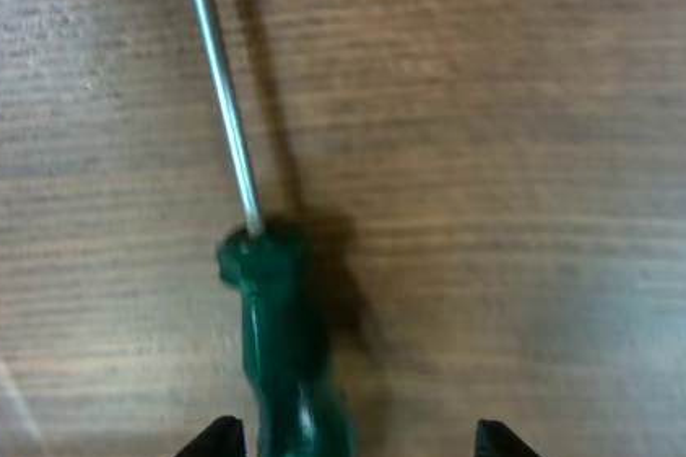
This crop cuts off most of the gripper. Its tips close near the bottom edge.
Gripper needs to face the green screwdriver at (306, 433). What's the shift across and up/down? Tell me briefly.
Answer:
Shift it 0.4 inches to the left and 0.0 inches up.
